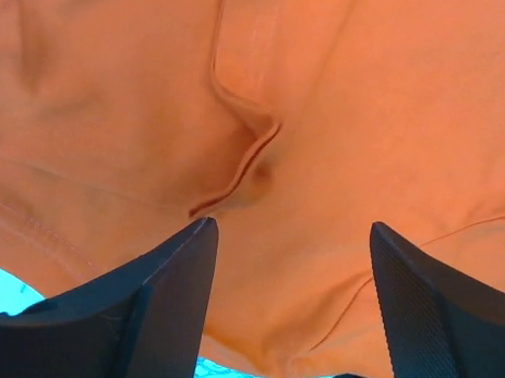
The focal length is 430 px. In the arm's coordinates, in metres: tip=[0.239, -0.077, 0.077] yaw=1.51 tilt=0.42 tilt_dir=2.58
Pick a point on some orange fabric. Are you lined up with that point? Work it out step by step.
Orange fabric: pixel (300, 77)
Going straight down, the gripper lands at: (264, 154)
Gap right in the image: about 0.017 m
Gap up in the image: about 0.035 m
Image right, in the arm's axes = (cos(yaw), sin(yaw)) = (cos(1.51), sin(1.51)) = (0.061, 0.998)
Image up, in the arm's axes = (-sin(yaw), cos(yaw)) = (-0.998, 0.061)
Move = gap right * image right + gap up * image up = 0.017 * (0.061, 0.998) + 0.035 * (-0.998, 0.061) = (-0.034, 0.019) m
New position = tip + move = (0.239, -0.077) + (-0.034, 0.019) = (0.205, -0.058) m
Distance to move = sqrt((-0.034)^2 + 0.019^2) = 0.039 m
Lined up (within 0.02 m)? 0.039 >= 0.02, so no
